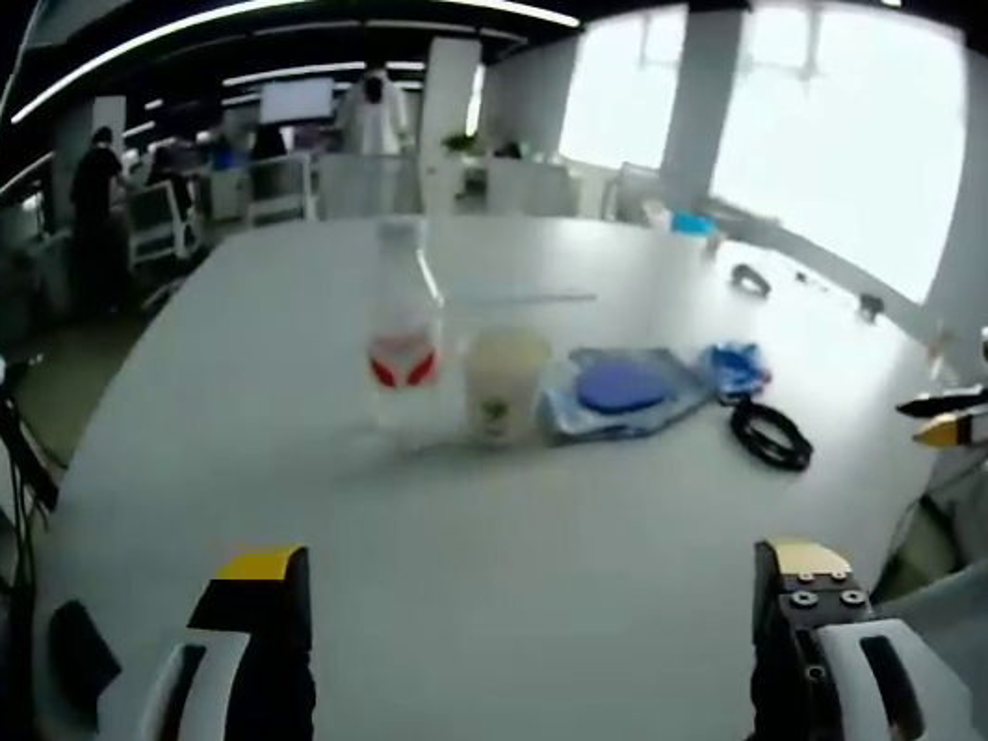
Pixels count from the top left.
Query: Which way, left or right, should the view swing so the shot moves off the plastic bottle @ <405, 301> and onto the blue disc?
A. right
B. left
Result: A. right
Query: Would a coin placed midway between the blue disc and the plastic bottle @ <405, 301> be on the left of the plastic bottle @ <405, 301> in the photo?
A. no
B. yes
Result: A. no
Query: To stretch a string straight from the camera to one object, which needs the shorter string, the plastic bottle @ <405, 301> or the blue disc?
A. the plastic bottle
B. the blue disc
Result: A. the plastic bottle
